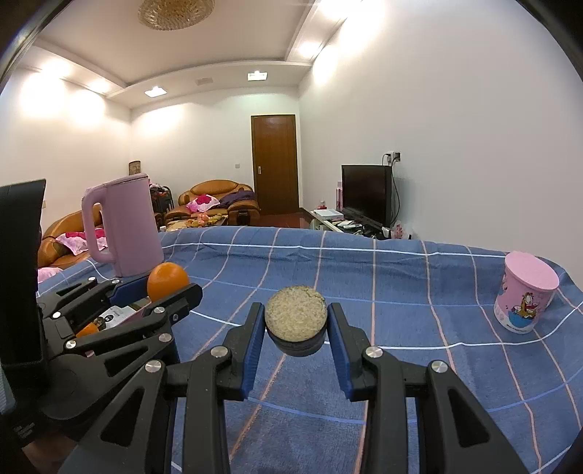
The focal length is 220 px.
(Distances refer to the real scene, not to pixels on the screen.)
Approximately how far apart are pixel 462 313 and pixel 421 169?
1300 mm

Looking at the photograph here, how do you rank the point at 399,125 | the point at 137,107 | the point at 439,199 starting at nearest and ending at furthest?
the point at 439,199
the point at 399,125
the point at 137,107

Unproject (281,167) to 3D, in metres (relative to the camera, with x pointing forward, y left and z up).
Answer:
(4.250, 0.253, 1.659)

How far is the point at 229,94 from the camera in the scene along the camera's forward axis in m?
3.518

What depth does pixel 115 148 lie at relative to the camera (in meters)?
2.806

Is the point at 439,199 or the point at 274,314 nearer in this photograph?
the point at 274,314

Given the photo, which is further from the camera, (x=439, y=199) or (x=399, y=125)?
(x=399, y=125)

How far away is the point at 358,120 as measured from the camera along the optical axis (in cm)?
187.5

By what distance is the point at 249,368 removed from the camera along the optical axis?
75mm

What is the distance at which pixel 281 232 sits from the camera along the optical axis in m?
0.422

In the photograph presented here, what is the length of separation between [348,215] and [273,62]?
9.481 ft

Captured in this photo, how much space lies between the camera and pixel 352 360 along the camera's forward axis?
7.2 cm

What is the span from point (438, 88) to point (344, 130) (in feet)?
4.782

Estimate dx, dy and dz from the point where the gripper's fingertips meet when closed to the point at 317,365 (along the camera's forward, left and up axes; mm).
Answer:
(73, -22, -78)

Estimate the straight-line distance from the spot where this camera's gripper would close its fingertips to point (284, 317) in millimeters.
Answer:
18

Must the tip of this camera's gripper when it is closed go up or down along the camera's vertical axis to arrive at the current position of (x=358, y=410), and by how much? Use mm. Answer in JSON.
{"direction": "down", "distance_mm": 96}

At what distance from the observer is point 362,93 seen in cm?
166.7

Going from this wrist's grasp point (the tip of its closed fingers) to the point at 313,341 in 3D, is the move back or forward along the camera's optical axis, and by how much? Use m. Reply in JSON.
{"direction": "back", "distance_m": 0.022}

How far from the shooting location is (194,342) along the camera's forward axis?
0.230 metres

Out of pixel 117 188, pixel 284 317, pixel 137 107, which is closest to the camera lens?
pixel 284 317

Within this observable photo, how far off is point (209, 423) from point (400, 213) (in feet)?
5.669

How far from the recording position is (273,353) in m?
0.221

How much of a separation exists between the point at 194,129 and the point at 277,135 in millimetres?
1657

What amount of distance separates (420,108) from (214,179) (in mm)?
3641

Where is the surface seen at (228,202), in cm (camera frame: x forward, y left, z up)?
(341.4, 105.2, 77.0)

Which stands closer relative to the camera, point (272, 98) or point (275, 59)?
point (275, 59)

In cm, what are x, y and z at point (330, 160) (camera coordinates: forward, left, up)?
(279.7, -48.3, 119.9)
